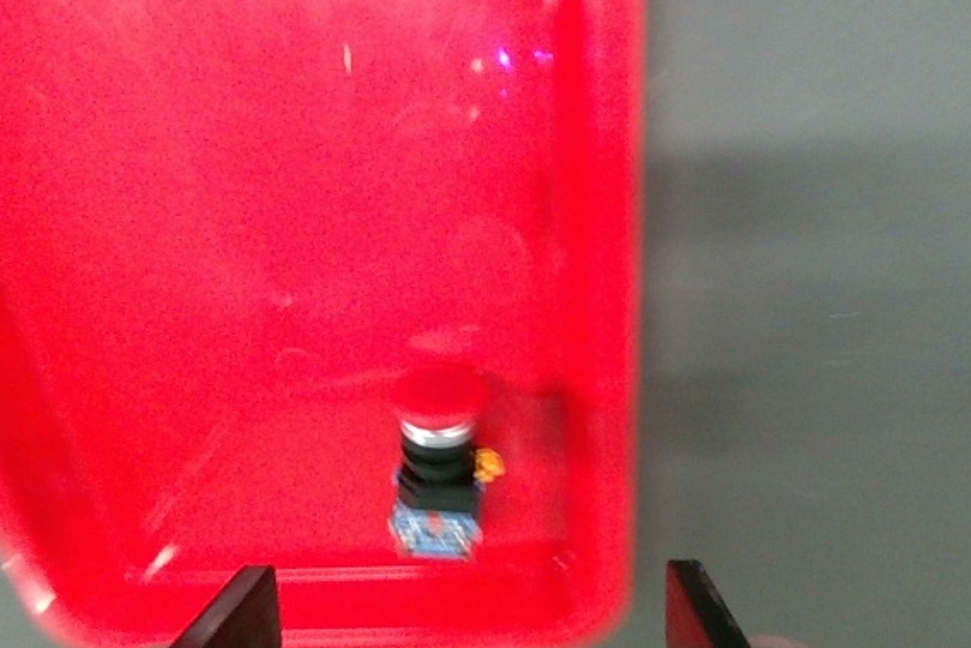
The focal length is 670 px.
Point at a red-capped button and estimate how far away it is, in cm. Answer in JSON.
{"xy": [437, 398], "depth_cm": 26.6}
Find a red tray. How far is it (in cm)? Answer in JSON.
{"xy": [278, 172], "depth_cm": 23.2}
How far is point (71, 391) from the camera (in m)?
0.27
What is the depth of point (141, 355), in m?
0.26
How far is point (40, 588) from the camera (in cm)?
29.0
